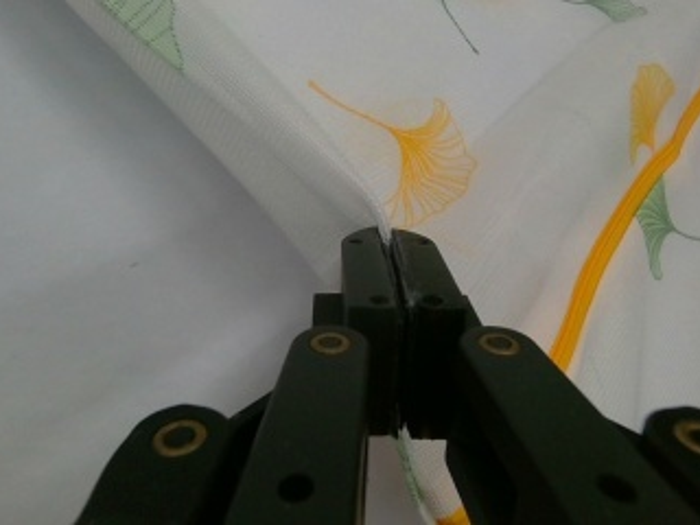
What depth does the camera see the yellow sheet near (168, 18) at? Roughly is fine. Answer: There isn't a yellow sheet in this view.
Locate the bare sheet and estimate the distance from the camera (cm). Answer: (38, 272), 11 centimeters
